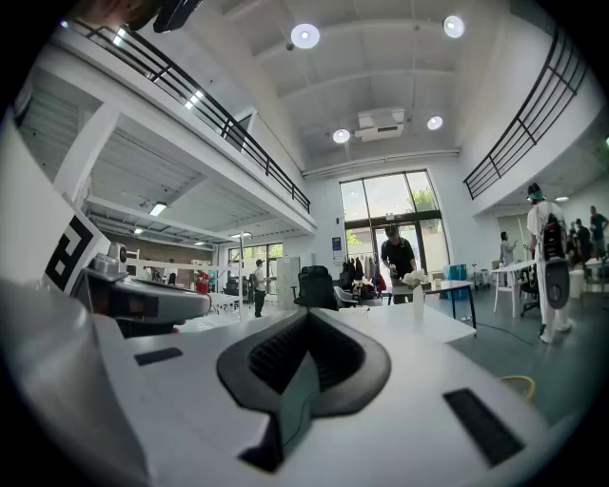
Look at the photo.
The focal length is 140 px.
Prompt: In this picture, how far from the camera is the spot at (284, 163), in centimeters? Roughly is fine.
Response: 428

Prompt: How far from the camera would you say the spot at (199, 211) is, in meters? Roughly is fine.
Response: 3.14

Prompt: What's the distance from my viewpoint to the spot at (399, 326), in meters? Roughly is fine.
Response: 0.63

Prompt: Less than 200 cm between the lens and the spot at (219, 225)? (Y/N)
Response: N.

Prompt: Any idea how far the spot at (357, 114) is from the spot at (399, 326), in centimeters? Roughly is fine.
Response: 541

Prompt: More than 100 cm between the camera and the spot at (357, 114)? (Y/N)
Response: Y.

